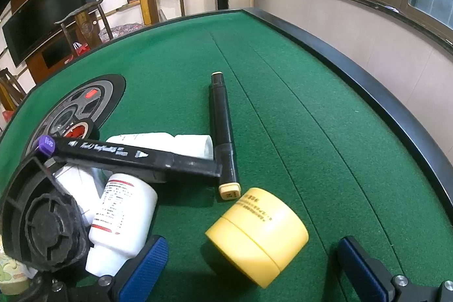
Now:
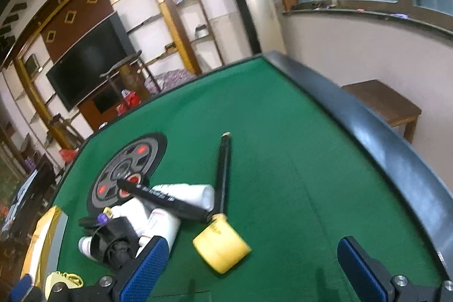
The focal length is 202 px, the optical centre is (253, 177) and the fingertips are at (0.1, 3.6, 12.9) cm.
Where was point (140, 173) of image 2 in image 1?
[88, 121]
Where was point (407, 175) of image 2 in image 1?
[431, 158]
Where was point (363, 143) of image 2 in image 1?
[389, 114]
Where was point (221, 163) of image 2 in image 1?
[219, 107]
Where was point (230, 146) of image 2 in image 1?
[225, 88]
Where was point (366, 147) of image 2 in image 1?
[394, 119]
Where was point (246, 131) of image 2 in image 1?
[242, 76]
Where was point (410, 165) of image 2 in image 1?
[431, 147]
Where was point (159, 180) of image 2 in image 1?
[116, 129]
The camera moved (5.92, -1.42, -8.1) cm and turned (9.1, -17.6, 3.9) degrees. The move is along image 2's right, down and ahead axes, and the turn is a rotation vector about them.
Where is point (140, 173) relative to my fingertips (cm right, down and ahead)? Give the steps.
Same point in image 1: (88, 121)
Lens distortion: too large to triangulate
Estimated depth ≈ 29.4 cm
Right of the camera ≈ -18.4 cm
Down from the camera ≈ -0.6 cm
Offset = (right, down, depth) - fingertips = (-18.4, -0.6, 29.4) - (0.1, 3.6, 12.9) = (-18.5, -4.2, 16.5) cm
Is that point where the fingertips would close? no
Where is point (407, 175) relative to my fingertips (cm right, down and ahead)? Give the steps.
Same point in image 1: (431, 158)
Lens distortion: too large to triangulate
Estimated depth ≈ 16.6 cm
Right of the camera ≈ 16.3 cm
Down from the camera ≈ -0.2 cm
Offset = (right, down, depth) - fingertips = (16.3, -0.2, 16.6) - (0.1, 3.6, 12.9) = (16.2, -3.8, 3.7) cm
Is that point where the fingertips would close? no
